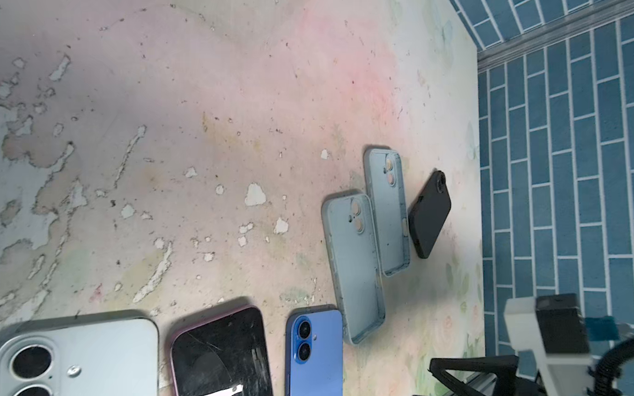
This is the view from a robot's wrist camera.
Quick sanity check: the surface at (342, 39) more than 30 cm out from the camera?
yes
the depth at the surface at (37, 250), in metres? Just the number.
0.160
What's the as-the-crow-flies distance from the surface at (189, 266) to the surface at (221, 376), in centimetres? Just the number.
7.6
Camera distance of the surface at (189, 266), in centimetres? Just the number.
21.3
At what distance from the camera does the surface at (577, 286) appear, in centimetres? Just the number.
62.1
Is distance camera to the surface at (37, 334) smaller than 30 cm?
yes
